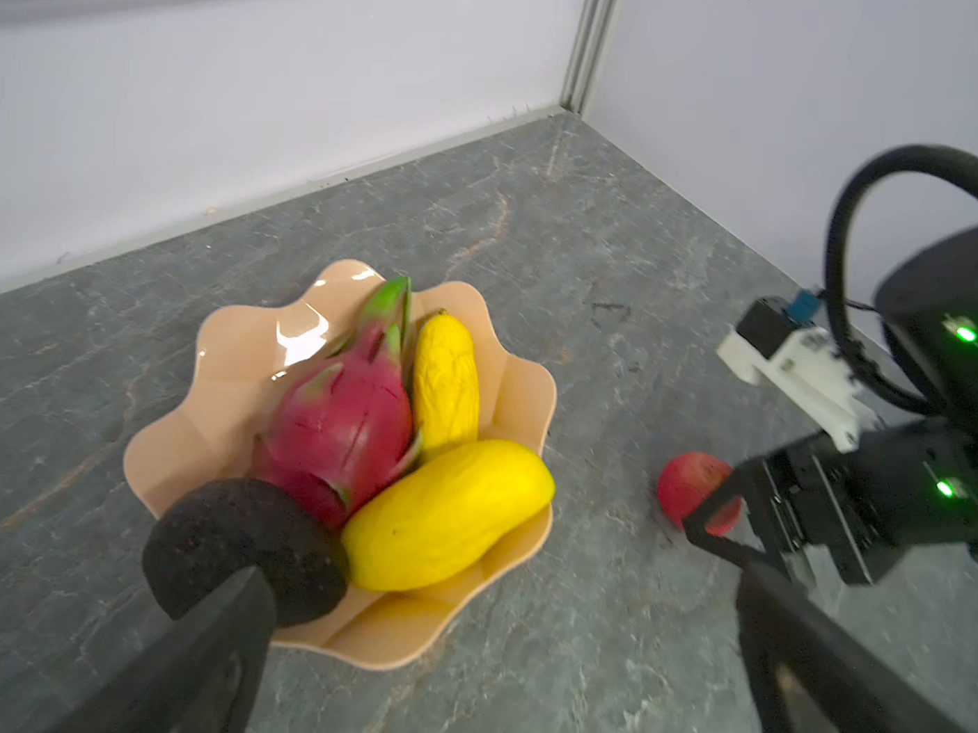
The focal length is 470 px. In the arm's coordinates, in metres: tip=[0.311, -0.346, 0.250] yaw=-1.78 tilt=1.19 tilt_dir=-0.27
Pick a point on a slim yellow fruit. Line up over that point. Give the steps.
Slim yellow fruit: pixel (447, 384)
Spot straight below the gripper: (428, 712)
Error right in the picture ≈ -0.003 m
Error up in the picture ≈ 0.159 m
Picture right, in the arm's axes = (cos(yaw), sin(yaw)) = (cos(-1.78), sin(-1.78)) = (-0.208, -0.978)
Picture up, in the arm's axes = (-sin(yaw), cos(yaw)) = (0.978, -0.208)
Move = error right × picture right + error up × picture up = -0.003 × (-0.208, -0.978) + 0.159 × (0.978, -0.208) = (0.156, -0.030) m
Target = tip + move = (0.311, -0.346) + (0.156, -0.030) = (0.467, -0.376) m
Length of the move = √(0.156² + (-0.030)²) = 0.159 m
Lined up to begin with (within 0.02 m)? 0.159 ≥ 0.02, so no
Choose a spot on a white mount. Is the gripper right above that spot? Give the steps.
White mount: pixel (793, 361)
Spot straight below the gripper: (428, 712)
Error right in the picture ≈ 0.192 m
Error up in the picture ≈ 0.141 m
Picture right, in the arm's axes = (cos(yaw), sin(yaw)) = (cos(-1.78), sin(-1.78)) = (-0.208, -0.978)
Picture up, in the arm's axes = (-sin(yaw), cos(yaw)) = (0.978, -0.208)
Move = error right × picture right + error up × picture up = 0.192 × (-0.208, -0.978) + 0.141 × (0.978, -0.208) = (0.098, -0.217) m
Target = tip + move = (0.311, -0.346) + (0.098, -0.217) = (0.409, -0.563) m
Length of the move = √(0.098² + (-0.217)²) = 0.238 m
Lined up (within 0.02 m)? 0.238 ≥ 0.02, so no
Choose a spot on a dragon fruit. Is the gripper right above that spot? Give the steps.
Dragon fruit: pixel (340, 419)
Spot straight below the gripper: (428, 712)
Error right in the picture ≈ -0.063 m
Error up in the picture ≈ 0.119 m
Picture right, in the arm's axes = (cos(yaw), sin(yaw)) = (cos(-1.78), sin(-1.78)) = (-0.208, -0.978)
Picture up, in the arm's axes = (-sin(yaw), cos(yaw)) = (0.978, -0.208)
Move = error right × picture right + error up × picture up = -0.063 × (-0.208, -0.978) + 0.119 × (0.978, -0.208) = (0.129, 0.037) m
Target = tip + move = (0.311, -0.346) + (0.129, 0.037) = (0.440, -0.309) m
Length of the move = √(0.129² + 0.037²) = 0.134 m
Lined up (within 0.02 m)? 0.134 ≥ 0.02, so no
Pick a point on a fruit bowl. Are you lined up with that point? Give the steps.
Fruit bowl: pixel (521, 398)
Spot straight below the gripper: (428, 712)
Error right in the picture ≈ 0.052 m
Error up in the picture ≈ 0.164 m
Picture right, in the arm's axes = (cos(yaw), sin(yaw)) = (cos(-1.78), sin(-1.78)) = (-0.208, -0.978)
Picture up, in the arm's axes = (-sin(yaw), cos(yaw)) = (0.978, -0.208)
Move = error right × picture right + error up × picture up = 0.052 × (-0.208, -0.978) + 0.164 × (0.978, -0.208) = (0.150, -0.085) m
Target = tip + move = (0.311, -0.346) + (0.150, -0.085) = (0.461, -0.431) m
Length of the move = √(0.150² + (-0.085)²) = 0.172 m
Lined up (within 0.02 m)? 0.172 ≥ 0.02, so no
